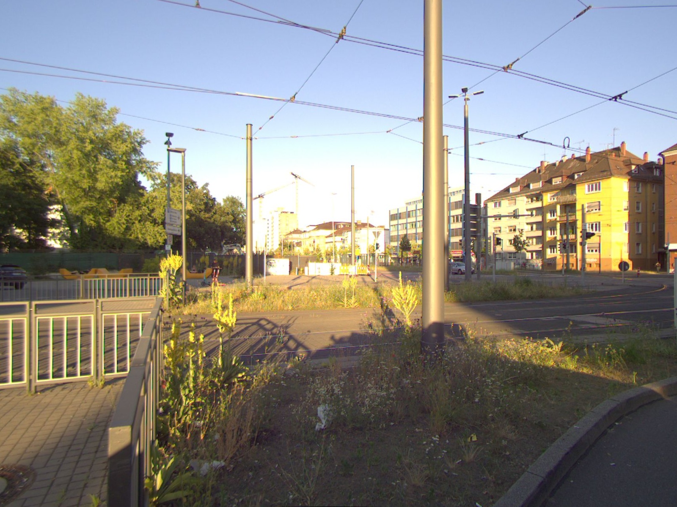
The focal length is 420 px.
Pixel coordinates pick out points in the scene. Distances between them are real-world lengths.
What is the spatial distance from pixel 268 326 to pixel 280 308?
3110 millimetres

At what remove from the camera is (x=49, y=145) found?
153ft

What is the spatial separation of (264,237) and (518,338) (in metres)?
20.4

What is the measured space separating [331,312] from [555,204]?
77.5 m

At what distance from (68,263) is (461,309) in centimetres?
4113

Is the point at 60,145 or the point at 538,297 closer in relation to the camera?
the point at 538,297

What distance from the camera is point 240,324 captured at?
29.6 feet

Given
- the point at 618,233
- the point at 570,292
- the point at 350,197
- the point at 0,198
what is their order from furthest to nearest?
the point at 618,233 → the point at 0,198 → the point at 350,197 → the point at 570,292

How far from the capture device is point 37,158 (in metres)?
55.0

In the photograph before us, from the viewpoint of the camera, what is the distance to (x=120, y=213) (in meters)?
54.8

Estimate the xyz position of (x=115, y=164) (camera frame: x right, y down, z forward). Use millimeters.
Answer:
(-28645, -10914, 53201)

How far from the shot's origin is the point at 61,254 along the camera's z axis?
4193cm

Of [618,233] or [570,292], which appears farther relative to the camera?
[618,233]

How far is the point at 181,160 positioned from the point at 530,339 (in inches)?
420

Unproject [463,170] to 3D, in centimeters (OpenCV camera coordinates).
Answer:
(984, -627, 3302)

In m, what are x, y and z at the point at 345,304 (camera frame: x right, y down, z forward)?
(0.23, 1.54, 13.00)

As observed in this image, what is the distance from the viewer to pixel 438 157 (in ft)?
16.9

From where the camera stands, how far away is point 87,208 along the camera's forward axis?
171ft

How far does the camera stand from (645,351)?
6205 mm

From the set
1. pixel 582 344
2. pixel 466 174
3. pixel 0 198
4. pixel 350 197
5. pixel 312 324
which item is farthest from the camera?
pixel 0 198

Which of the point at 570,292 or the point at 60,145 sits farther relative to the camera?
the point at 60,145

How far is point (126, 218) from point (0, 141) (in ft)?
67.5

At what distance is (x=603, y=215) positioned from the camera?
68638 mm
